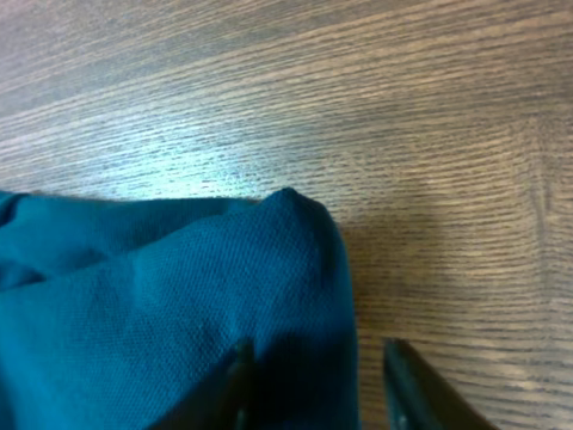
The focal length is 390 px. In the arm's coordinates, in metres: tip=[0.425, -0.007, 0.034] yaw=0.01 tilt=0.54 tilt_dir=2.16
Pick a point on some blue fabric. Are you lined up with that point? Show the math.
Blue fabric: pixel (111, 292)
Where the gripper would land: (328, 356)
Gap right in the picture ≈ -0.083 m
Gap up in the picture ≈ 0.009 m
Picture right, in the arm's axes = (cos(yaw), sin(yaw)) = (cos(0.01), sin(0.01)) = (1.000, 0.010)
Picture up, in the arm's axes = (-sin(yaw), cos(yaw)) = (-0.010, 1.000)
Move = gap right * picture right + gap up * picture up = -0.083 * (1.000, 0.010) + 0.009 * (-0.010, 1.000) = (-0.083, 0.008) m
Target = tip + move = (0.425, -0.007) + (-0.083, 0.008) = (0.342, 0.001) m
Distance to move = sqrt((-0.083)^2 + 0.008^2) = 0.083 m
Lined up (within 0.02 m)? 0.083 >= 0.02, so no
